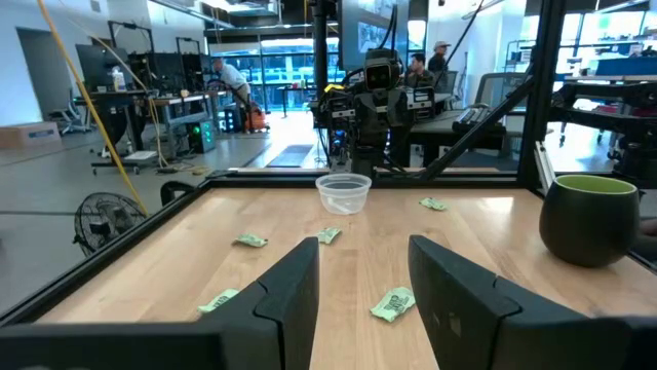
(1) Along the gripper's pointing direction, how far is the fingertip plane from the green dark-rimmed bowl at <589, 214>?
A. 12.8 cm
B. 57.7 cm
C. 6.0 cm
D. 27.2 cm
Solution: D
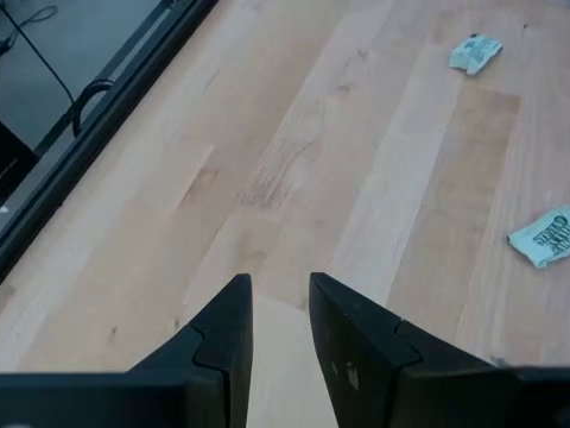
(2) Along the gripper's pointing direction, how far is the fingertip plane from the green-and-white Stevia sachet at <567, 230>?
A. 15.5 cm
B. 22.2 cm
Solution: A
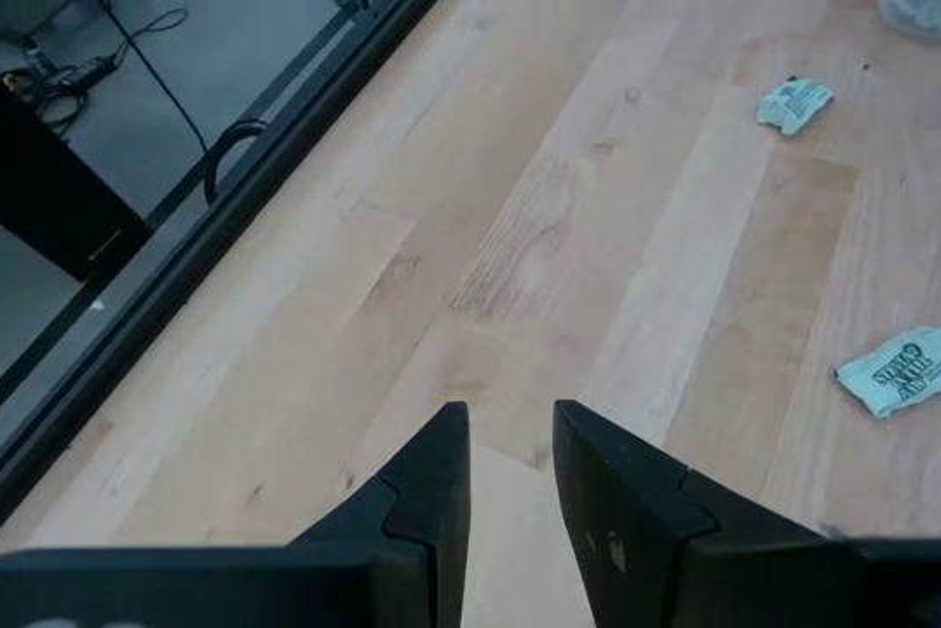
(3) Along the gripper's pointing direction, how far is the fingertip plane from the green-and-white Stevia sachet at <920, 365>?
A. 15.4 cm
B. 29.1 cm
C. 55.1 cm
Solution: A
